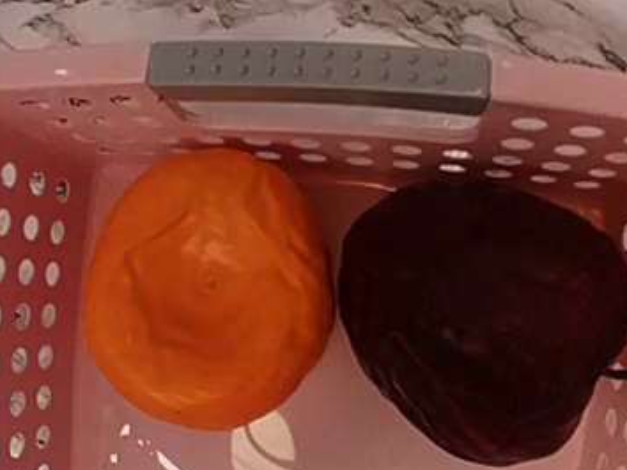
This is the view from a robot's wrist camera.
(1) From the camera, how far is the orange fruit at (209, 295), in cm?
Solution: 16.2 centimeters
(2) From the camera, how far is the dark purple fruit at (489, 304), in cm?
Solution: 14.0 centimeters
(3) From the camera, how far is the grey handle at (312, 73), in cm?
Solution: 13.0 centimeters
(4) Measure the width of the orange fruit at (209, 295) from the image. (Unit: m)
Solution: 0.070 meters
